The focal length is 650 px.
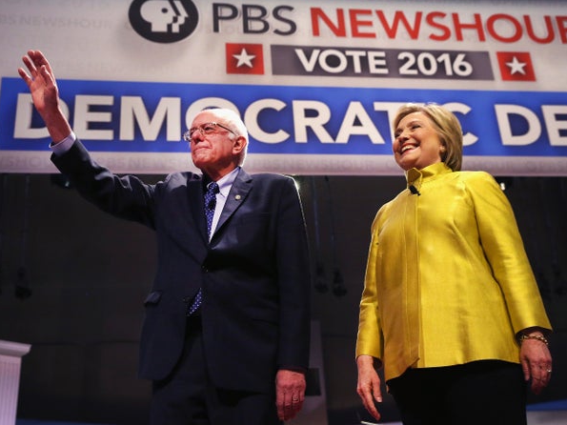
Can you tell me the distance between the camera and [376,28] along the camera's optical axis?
3.34 m

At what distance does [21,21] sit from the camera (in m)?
3.06

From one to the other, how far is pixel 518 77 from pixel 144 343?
2.53m

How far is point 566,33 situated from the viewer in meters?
3.40

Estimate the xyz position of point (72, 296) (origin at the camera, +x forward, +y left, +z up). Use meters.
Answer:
(7.16, 2.32, -0.93)

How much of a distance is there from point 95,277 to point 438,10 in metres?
5.18

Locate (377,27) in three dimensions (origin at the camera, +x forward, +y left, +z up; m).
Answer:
(3.34, -0.49, 0.96)

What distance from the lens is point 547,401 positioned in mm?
7201

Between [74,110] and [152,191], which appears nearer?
[152,191]

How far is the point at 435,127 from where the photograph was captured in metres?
1.60

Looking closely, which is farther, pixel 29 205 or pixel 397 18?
pixel 29 205

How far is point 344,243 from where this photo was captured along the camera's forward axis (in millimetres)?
7793

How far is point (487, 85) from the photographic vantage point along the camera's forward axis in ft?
10.4

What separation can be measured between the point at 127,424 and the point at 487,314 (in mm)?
6007

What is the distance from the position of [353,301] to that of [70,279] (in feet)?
10.5

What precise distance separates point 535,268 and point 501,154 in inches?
195

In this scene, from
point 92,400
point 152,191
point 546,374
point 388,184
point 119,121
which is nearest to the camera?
point 546,374

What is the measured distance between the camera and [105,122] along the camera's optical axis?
2875mm

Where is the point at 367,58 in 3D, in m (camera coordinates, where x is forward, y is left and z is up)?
(3.22, -0.42, 0.77)

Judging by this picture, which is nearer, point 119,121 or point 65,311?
point 119,121

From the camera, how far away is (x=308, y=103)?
3045mm

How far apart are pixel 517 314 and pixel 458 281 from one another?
0.13 meters

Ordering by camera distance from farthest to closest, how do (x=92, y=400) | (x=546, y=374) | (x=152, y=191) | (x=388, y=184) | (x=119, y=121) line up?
(x=388, y=184) → (x=92, y=400) → (x=119, y=121) → (x=152, y=191) → (x=546, y=374)
